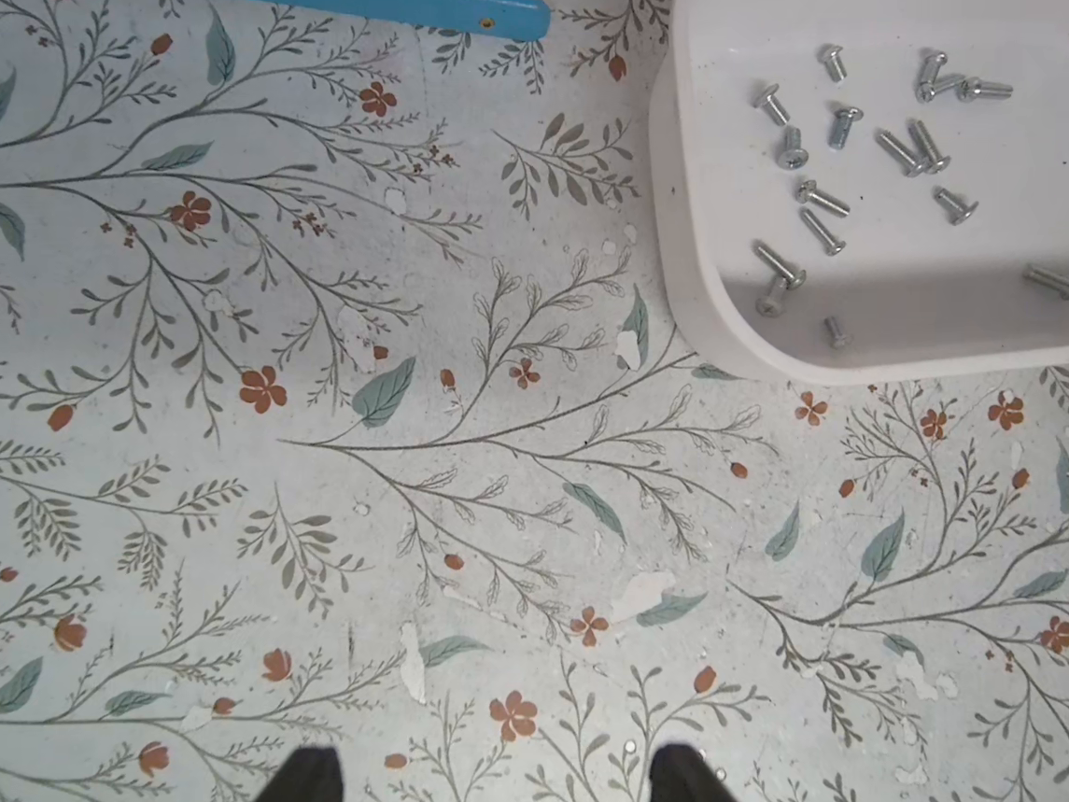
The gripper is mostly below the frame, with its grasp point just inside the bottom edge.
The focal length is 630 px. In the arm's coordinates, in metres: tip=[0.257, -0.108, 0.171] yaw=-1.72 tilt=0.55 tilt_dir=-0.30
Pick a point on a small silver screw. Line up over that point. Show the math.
Small silver screw: at (812, 192)
Spot straight below the gripper: (472, 588)
Gap right in the image: about 0.151 m
Gap up in the image: about 0.160 m
Image right, in the arm's axes = (cos(yaw), sin(yaw)) = (cos(-1.72), sin(-1.72)) = (-0.149, -0.989)
Image up, in the arm's axes = (-sin(yaw), cos(yaw)) = (0.989, -0.149)
Move = gap right * image right + gap up * image up = 0.151 * (-0.149, -0.989) + 0.160 * (0.989, -0.149) = (0.136, -0.173) m
Goal = tip + move = (0.257, -0.108) + (0.136, -0.173) = (0.393, -0.281) m
Length of the move = sqrt(0.136^2 + (-0.173)^2) = 0.220 m
Lined up before moving (within 0.02 m)? 0.220 >= 0.02, so no
